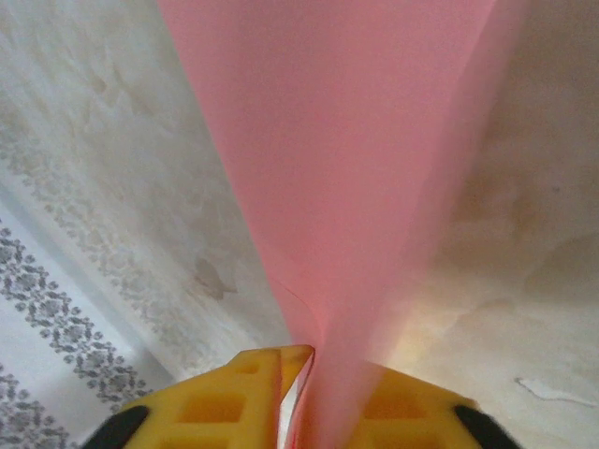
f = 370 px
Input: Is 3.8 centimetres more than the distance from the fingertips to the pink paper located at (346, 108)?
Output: no
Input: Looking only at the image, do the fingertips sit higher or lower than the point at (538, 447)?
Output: higher
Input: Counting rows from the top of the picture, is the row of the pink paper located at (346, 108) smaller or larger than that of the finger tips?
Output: smaller
